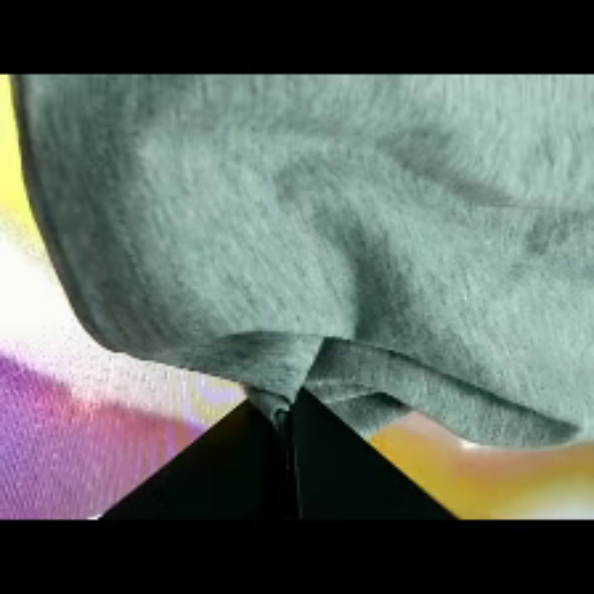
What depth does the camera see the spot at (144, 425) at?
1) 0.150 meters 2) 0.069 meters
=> 1) 0.150 meters
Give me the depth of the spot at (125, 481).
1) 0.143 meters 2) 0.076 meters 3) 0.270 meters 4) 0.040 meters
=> 1) 0.143 meters
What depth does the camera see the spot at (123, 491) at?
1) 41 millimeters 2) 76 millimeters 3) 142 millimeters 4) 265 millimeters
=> 3) 142 millimeters
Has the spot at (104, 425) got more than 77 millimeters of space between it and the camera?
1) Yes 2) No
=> 1) Yes
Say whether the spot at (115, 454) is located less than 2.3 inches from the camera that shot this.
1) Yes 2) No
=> 2) No
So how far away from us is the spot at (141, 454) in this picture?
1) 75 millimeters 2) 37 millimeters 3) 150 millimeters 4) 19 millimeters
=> 3) 150 millimeters
